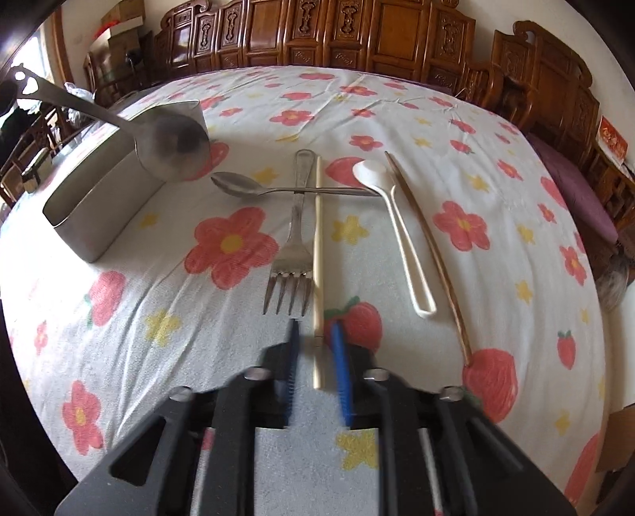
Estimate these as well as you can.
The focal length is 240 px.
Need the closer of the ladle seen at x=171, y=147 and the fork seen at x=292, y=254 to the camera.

Looks like the fork.

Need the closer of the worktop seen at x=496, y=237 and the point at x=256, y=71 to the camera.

Looks like the worktop seen at x=496, y=237.

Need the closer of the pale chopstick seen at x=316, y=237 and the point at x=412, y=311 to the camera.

Looks like the point at x=412, y=311.

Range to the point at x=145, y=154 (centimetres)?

Maybe 16.5 cm.

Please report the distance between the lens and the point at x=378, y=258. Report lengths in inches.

6.1 in or so.

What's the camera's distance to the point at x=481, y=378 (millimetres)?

Estimated at 109 mm.

